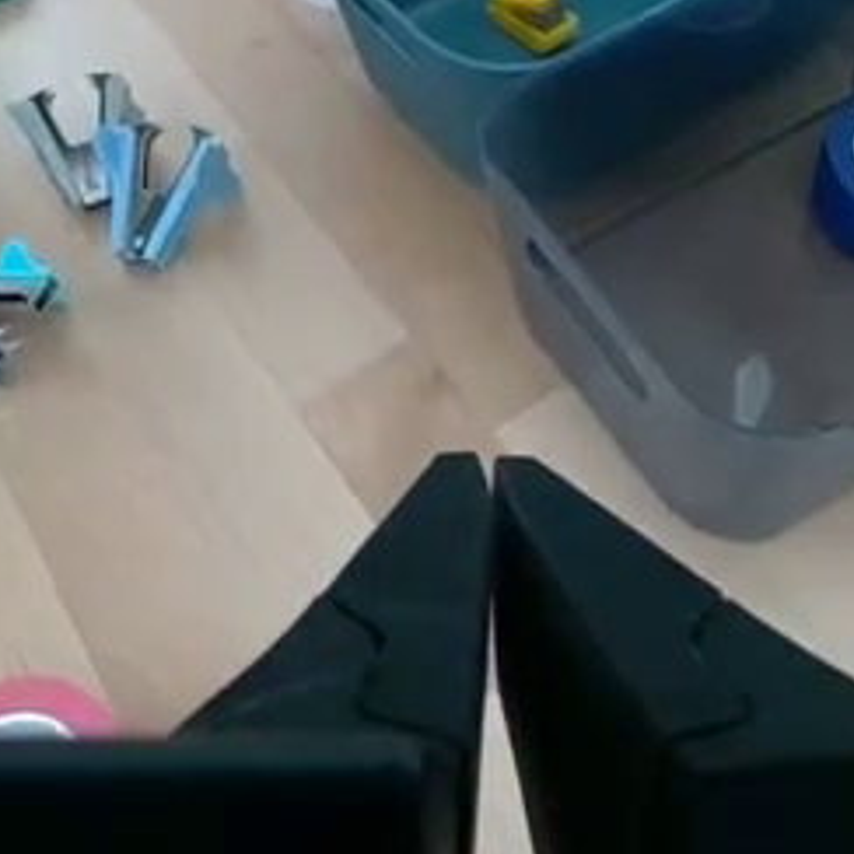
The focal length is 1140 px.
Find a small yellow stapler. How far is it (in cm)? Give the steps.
Location: (526, 12)
Edge pixels: (488, 15), (575, 15)
Apparent span = 575 - 488 = 87 px
True span ≈ 3.6 cm
Distance from the camera = focal length * true span / apparent span = 1140 * 3.6 / 87 = 47.2 cm
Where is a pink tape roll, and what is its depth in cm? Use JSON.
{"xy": [29, 705], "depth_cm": 31.2}
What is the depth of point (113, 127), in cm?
45.0
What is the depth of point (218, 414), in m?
0.385
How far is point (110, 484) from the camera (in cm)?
37.3
